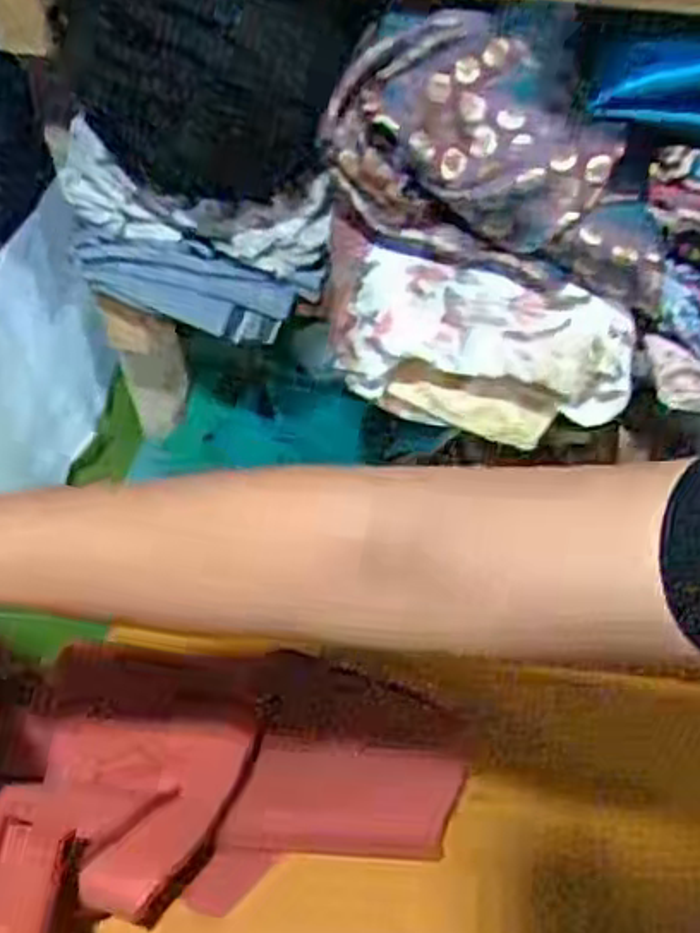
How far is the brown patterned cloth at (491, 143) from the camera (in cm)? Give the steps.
Edges: (328, 165), (636, 167)
Real size ~ 19.4 cm
Apparent size = sqrt((636 - 328)**2 + (167 - 165)**2) = 308 px
Focal length ~ 1030 px
Depth = focal length * real size / apparent size = 1030 * 19.4 / 308 = 64.9 cm
